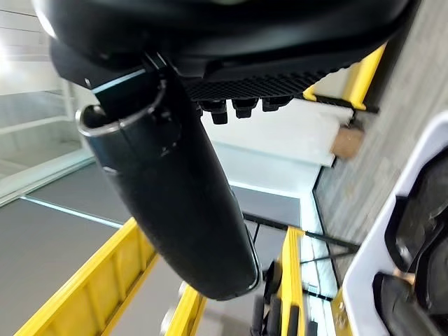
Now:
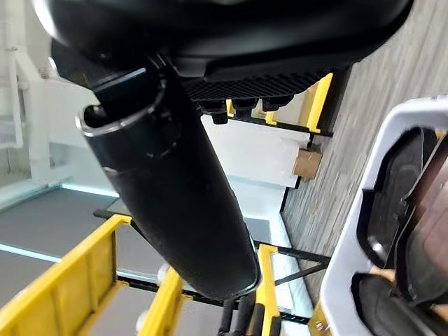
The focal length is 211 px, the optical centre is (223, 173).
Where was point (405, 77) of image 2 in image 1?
out of view
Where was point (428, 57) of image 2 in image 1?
out of view
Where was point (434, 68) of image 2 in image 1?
out of view
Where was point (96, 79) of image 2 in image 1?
on the gripper
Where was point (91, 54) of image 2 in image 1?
on the gripper
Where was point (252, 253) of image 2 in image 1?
on the gripper
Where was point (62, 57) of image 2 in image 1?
on the gripper
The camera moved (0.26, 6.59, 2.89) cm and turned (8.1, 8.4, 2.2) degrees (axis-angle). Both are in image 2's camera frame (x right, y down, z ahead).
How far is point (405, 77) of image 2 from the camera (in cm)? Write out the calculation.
Match in image 1: out of view, so can't triangulate
Estimated depth ≈ 113.5 cm
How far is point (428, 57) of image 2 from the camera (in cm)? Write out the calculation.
Match in image 1: out of view, so can't triangulate
Estimated depth ≈ 99.4 cm
